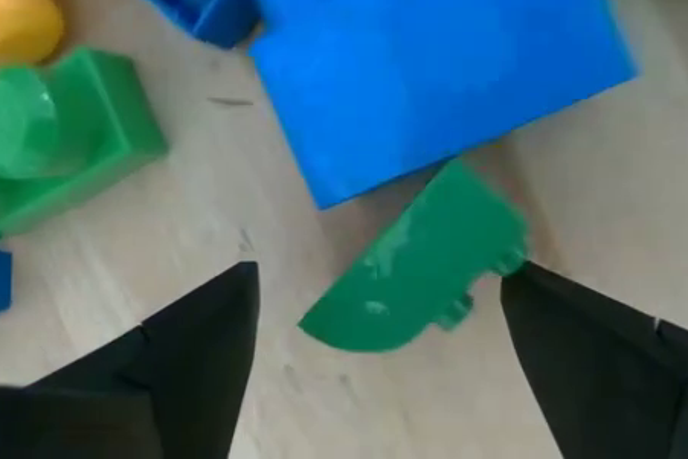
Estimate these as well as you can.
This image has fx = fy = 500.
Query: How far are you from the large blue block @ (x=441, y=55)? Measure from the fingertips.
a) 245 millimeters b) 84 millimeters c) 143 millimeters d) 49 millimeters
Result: d)
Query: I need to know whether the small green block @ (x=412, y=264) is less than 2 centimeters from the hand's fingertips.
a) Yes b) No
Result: a)
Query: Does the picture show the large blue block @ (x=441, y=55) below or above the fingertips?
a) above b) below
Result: a)
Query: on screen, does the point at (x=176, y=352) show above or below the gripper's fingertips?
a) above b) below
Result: b)
